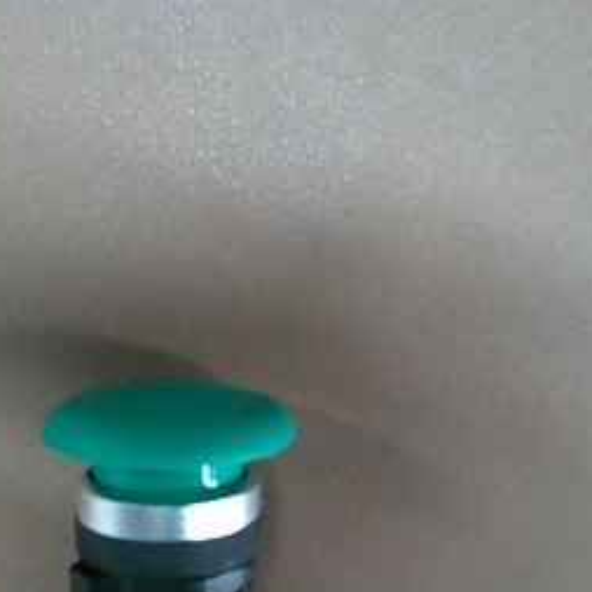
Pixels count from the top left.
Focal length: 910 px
Operator: camera to the green-capped button at x=162, y=443 distance pls
In cm, please. Reply in plain English.
Robot: 13.3 cm from the camera.
Operator: The green-capped button at x=162, y=443: how long in cm? Reply in plain English.
Robot: Roughly 3.7 cm at its longest.
